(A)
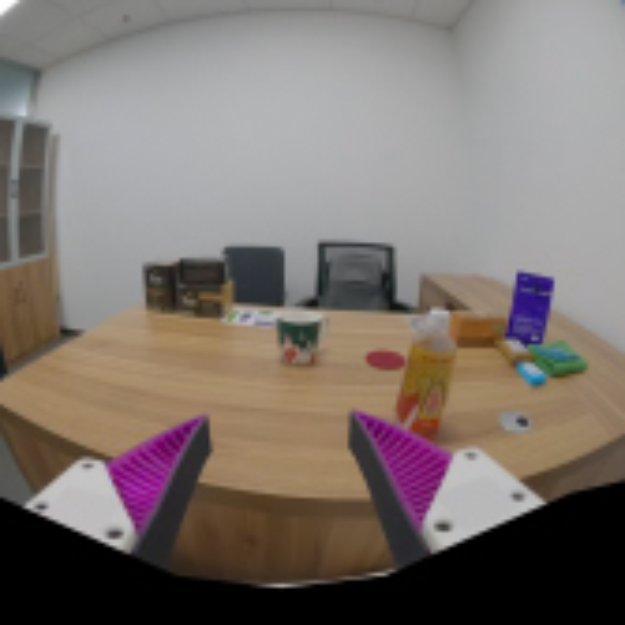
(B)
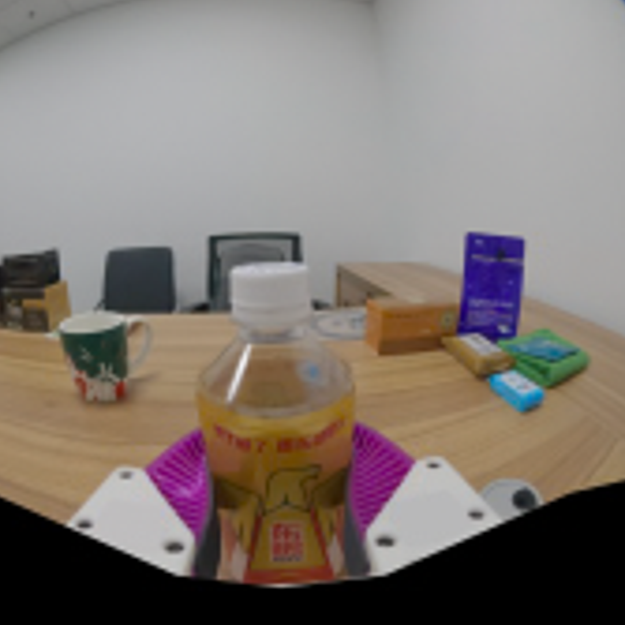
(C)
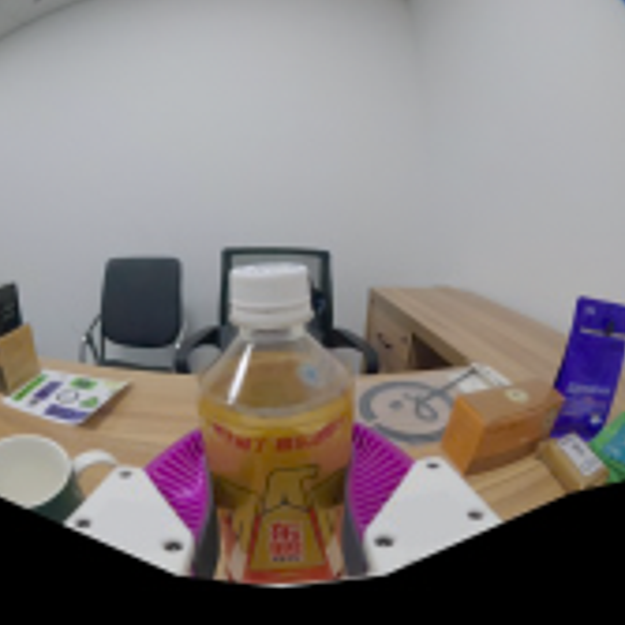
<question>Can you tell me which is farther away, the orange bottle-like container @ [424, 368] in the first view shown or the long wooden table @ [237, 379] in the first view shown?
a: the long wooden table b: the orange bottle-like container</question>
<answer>a: the long wooden table</answer>
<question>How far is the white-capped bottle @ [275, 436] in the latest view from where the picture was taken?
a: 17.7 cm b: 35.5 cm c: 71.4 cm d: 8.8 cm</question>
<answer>d: 8.8 cm</answer>
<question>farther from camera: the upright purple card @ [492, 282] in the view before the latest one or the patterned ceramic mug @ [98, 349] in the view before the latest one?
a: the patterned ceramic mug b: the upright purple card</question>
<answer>b: the upright purple card</answer>
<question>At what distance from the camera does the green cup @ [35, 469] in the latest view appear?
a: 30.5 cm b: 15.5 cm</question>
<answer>b: 15.5 cm</answer>
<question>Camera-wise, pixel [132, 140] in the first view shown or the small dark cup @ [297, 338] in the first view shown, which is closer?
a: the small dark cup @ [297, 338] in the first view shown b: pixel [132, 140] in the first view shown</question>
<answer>a: the small dark cup @ [297, 338] in the first view shown</answer>
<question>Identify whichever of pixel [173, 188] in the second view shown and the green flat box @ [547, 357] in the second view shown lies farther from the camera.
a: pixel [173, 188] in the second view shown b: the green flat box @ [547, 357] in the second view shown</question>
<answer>a: pixel [173, 188] in the second view shown</answer>
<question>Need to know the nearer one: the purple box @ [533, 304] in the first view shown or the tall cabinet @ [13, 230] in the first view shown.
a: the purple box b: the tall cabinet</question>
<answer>a: the purple box</answer>
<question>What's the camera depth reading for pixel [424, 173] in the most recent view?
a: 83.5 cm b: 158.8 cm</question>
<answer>b: 158.8 cm</answer>
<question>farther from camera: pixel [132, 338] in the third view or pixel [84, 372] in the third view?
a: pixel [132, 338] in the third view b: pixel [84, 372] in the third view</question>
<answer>a: pixel [132, 338] in the third view</answer>
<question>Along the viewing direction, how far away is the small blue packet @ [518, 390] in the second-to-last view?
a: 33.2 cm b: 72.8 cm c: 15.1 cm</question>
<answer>a: 33.2 cm</answer>
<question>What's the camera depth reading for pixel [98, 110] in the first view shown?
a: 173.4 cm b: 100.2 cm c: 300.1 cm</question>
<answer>a: 173.4 cm</answer>
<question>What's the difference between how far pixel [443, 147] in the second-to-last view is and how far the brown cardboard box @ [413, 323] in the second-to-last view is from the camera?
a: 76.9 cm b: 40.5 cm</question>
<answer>a: 76.9 cm</answer>
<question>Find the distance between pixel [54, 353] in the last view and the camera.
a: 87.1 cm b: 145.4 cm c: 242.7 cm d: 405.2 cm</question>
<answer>b: 145.4 cm</answer>
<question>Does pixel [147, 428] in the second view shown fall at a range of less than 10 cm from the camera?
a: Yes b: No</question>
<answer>b: No</answer>
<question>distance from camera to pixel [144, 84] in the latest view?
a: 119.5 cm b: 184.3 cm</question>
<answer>a: 119.5 cm</answer>
